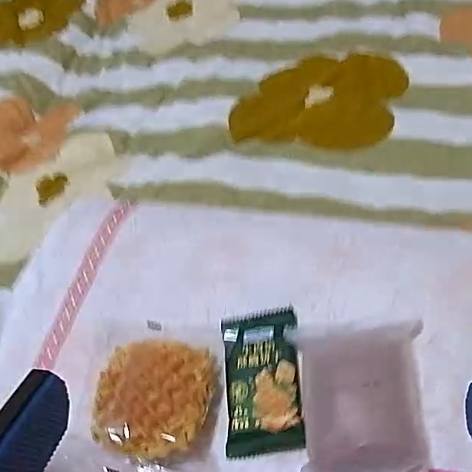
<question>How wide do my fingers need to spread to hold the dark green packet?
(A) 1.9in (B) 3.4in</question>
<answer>A</answer>
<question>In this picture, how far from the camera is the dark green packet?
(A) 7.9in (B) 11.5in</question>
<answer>B</answer>
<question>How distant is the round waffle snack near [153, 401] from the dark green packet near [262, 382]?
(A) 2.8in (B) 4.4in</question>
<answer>A</answer>
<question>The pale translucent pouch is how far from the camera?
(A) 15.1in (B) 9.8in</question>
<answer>B</answer>
